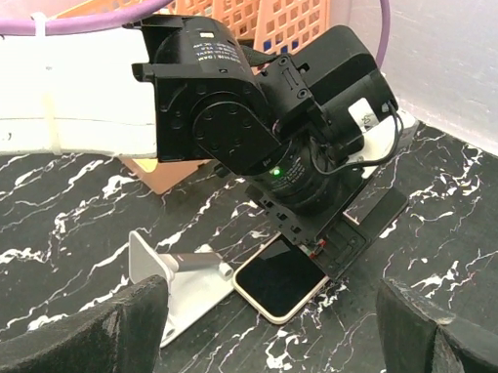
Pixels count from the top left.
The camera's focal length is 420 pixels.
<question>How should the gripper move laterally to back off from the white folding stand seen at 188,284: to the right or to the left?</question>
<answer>right</answer>
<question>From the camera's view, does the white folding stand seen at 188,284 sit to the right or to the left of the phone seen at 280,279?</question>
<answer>left</answer>
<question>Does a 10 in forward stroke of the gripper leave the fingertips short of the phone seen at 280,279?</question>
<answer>no</answer>
